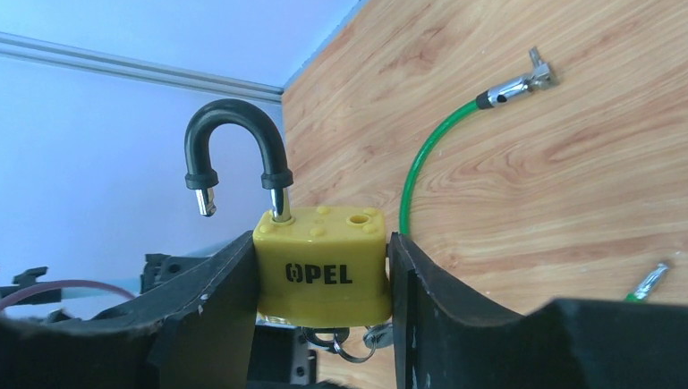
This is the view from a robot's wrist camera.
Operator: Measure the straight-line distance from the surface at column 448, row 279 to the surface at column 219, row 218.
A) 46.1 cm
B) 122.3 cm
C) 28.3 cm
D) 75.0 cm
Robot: D
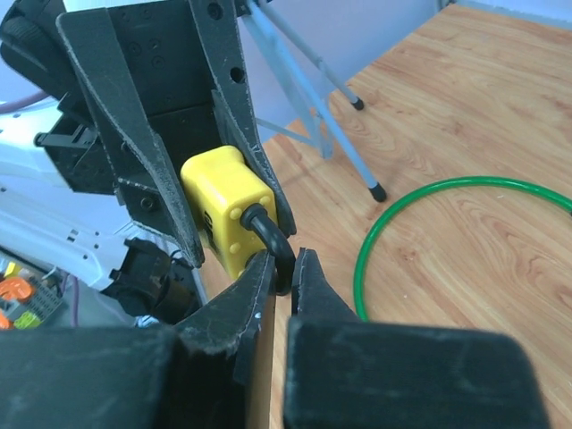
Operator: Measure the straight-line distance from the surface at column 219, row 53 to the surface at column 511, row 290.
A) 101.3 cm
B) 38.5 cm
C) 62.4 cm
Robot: B
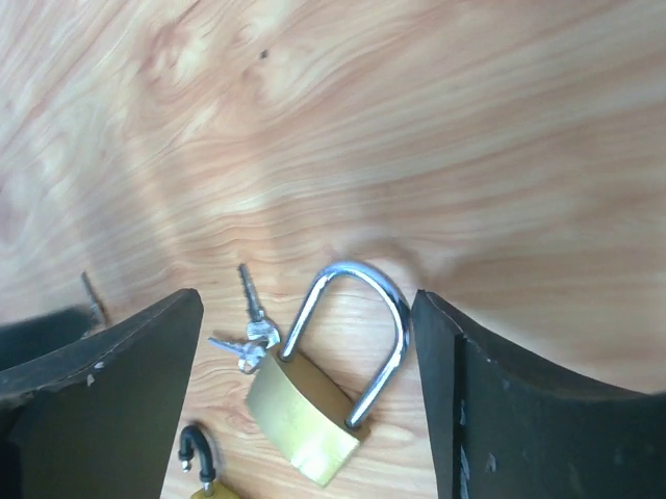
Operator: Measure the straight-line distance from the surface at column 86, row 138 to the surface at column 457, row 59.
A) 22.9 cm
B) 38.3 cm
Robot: A
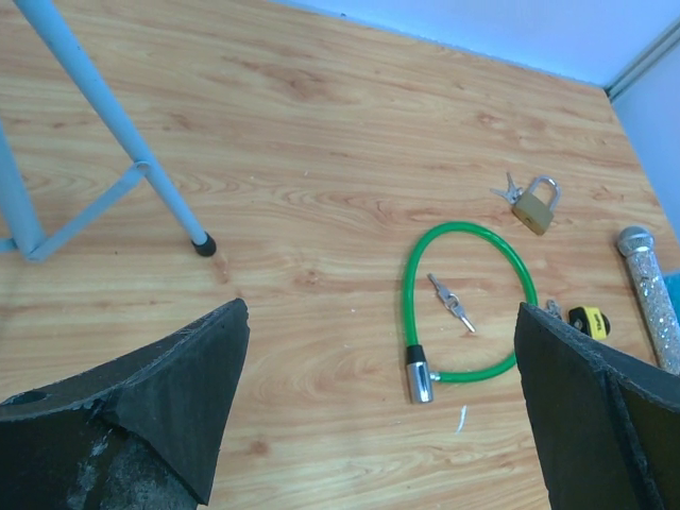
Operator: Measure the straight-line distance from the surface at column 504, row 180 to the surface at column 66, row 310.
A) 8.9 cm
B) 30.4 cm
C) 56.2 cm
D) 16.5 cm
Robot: C
